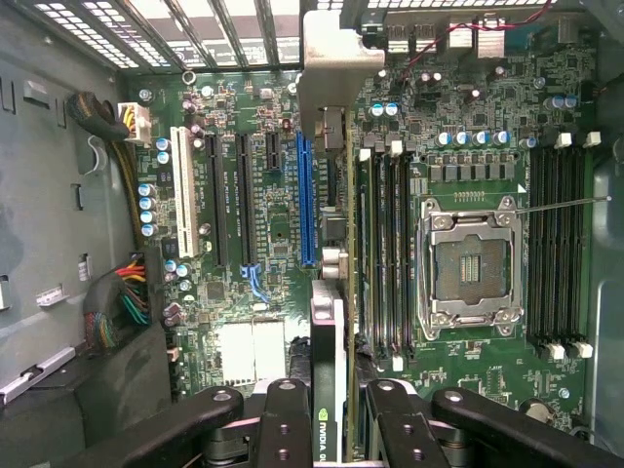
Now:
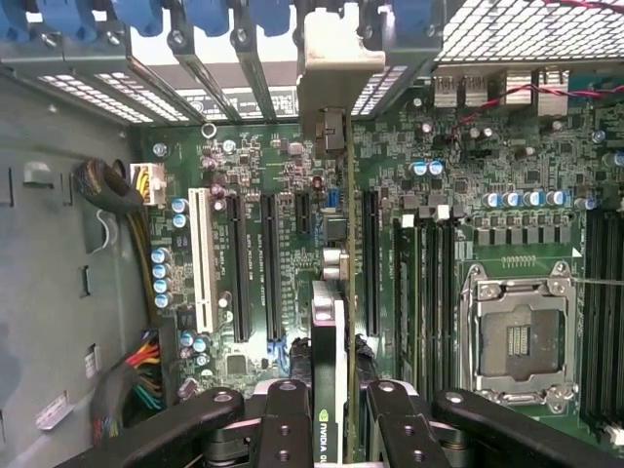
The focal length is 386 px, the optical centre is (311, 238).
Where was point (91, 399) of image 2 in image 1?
[83, 298]
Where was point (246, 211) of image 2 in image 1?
[223, 150]
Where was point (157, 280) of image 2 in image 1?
[143, 211]
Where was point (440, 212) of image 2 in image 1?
[393, 146]
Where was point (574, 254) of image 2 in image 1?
[519, 190]
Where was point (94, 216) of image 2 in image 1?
[85, 143]
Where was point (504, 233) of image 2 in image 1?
[454, 169]
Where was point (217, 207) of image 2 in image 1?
[197, 144]
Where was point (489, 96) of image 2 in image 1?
[437, 43]
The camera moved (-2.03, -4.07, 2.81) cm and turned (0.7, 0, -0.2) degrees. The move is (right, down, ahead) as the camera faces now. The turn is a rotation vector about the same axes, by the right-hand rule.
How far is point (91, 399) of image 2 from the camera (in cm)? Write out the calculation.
Same point in image 1: (83, 298)
Lens distortion: small
With the camera's turn undone = (83, 298) rotated by (-0.7, 0, 0.2) degrees = (82, 302)
Disparity in y = 302 - 399 = -97 px
Pixels from centre = 302 - 238 = 64 px
Depth = (focal length × move down - pixels from centre × move ahead) / disparity = (386 × (-4.07) - 64 × 2.81) / (-97) = (-1571.02 - 179.84) / (-97) = -1750.86 / (-97) = 18.1 cm
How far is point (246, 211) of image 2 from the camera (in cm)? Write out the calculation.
Same point in image 1: (223, 150)
Lens distortion: small
With the camera's turn undone = (223, 150) rotated by (-0.7, 0, 0.2) degrees = (224, 155)
Disparity in y = 155 - 211 = -56 px
Pixels from centre = 155 - 238 = -83 px
Depth = (focal length × move down - pixels from centre × move ahead) / disparity = (386 × (-4.07) - (-83) × 2.81) / (-56) = (-1571.02 - (-233.23)) / (-56) = -1337.79 / (-56) = 23.9 cm
